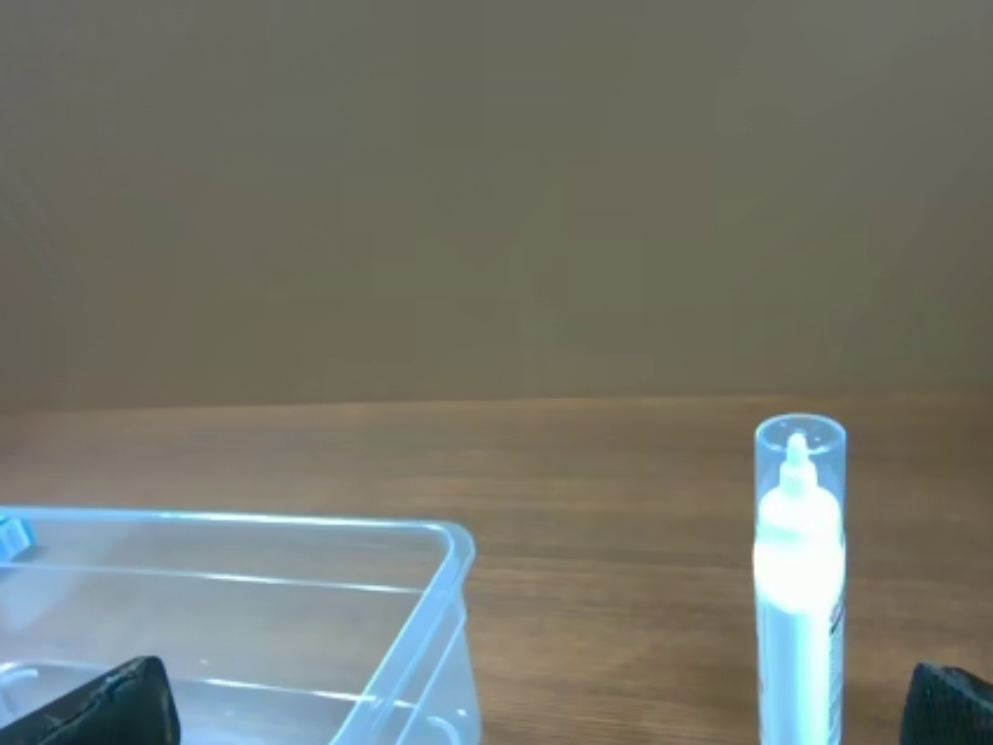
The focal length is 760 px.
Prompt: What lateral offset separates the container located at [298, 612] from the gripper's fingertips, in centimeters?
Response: Maybe 12.0cm left.

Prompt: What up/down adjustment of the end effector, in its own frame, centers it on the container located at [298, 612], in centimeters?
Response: You'd move 15.2cm down.

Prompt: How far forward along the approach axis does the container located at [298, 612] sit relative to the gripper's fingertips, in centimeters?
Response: That'd be 20.4cm.

